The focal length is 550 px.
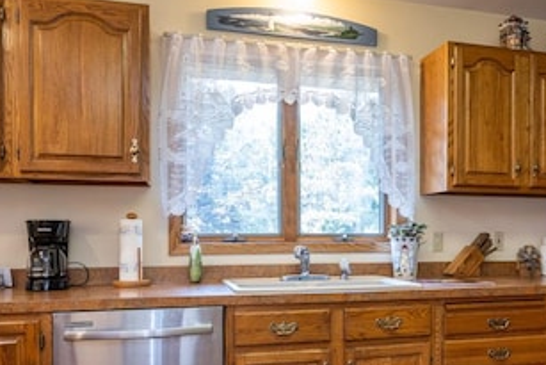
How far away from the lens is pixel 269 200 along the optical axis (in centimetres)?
292

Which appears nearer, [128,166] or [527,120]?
[128,166]

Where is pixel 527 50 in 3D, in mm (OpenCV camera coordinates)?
(1362, -695, 2942)

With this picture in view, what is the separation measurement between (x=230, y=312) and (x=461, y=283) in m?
1.13

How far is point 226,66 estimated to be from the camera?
2865mm

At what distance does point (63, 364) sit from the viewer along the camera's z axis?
204 centimetres

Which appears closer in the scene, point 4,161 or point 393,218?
point 4,161

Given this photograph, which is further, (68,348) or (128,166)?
(128,166)

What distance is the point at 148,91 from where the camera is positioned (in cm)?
252

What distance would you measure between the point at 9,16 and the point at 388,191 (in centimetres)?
191

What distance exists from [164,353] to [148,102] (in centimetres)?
109

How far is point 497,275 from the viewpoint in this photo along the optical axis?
309 centimetres

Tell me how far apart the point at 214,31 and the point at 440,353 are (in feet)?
6.28

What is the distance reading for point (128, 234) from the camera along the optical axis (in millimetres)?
2522

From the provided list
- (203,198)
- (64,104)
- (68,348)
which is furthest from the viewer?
(203,198)

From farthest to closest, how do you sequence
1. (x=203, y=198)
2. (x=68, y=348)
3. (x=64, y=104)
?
(x=203, y=198) → (x=64, y=104) → (x=68, y=348)

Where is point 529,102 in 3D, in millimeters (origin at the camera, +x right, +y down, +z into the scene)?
(1371, -422, 2911)

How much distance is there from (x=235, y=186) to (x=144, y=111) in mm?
626

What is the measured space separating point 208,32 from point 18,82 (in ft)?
3.12

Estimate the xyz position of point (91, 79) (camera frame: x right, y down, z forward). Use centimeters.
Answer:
(-75, -42, 245)

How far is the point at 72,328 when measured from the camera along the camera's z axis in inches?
80.9

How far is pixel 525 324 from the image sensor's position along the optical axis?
8.04 ft

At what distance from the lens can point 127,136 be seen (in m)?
2.46
